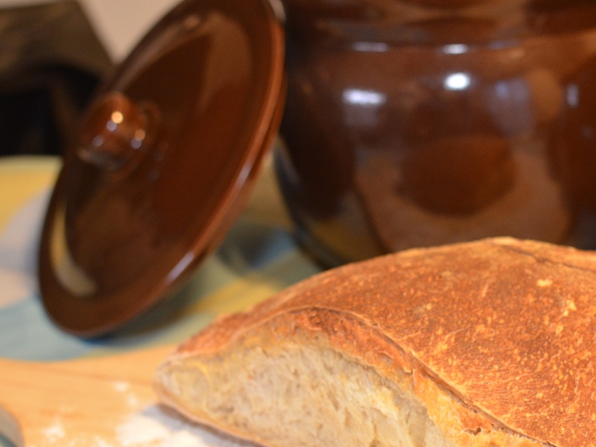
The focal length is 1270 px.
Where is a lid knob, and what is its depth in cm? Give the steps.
Location: (114, 131)
Opposite edges: (89, 162), (136, 106)
Size in the image = √((136 − 89)² + (162 − 106)²) = 73 px
Actual size ≈ 3.4 cm
Distance = focal length × actual size ÷ size in the image = 1270 × 3.4 ÷ 73 = 59.2 cm
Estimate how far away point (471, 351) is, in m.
0.446
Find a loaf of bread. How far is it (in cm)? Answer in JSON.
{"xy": [517, 396], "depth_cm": 43.1}
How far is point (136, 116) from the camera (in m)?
0.585
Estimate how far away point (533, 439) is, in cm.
42.0
